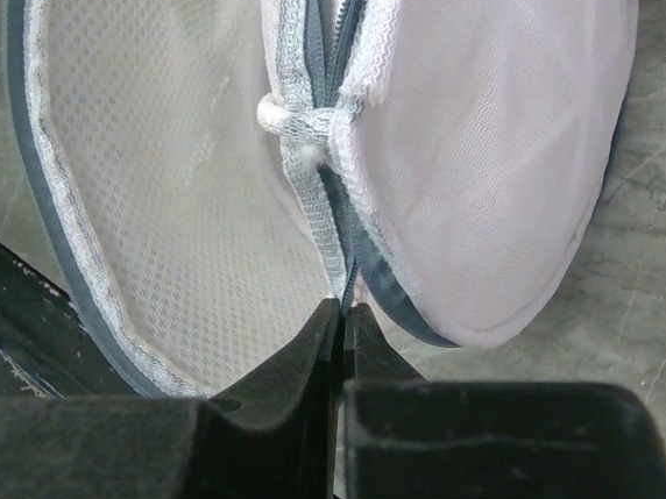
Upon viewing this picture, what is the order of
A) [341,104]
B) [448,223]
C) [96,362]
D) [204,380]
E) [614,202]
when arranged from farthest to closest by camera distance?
[96,362] > [614,202] > [204,380] > [448,223] > [341,104]

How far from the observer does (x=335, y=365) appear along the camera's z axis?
0.10m

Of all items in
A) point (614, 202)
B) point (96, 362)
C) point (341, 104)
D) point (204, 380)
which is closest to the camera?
point (341, 104)

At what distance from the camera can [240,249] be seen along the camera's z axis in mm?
215

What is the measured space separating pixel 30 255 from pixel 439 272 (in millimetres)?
331

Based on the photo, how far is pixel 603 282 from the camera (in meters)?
0.21

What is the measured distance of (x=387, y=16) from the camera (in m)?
0.11

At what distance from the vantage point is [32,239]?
1.204 ft

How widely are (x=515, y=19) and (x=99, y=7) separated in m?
0.14

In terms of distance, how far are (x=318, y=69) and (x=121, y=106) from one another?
106 mm

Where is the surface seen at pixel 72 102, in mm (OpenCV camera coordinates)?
(-88, -50, 176)

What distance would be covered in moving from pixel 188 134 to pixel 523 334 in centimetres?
16.8

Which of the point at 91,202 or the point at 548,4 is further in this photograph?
the point at 91,202

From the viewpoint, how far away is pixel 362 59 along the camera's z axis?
0.11 metres

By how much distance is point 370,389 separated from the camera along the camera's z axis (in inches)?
1.35

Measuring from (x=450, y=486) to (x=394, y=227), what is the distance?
97mm

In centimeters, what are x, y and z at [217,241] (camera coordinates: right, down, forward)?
(-4.7, -0.3, 21.0)

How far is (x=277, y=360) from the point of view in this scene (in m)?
0.10

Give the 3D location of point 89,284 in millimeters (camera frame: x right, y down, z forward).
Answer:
(-80, 12, 172)

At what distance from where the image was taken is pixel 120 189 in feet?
0.61

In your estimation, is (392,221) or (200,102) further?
(200,102)

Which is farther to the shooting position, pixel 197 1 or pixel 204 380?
pixel 197 1
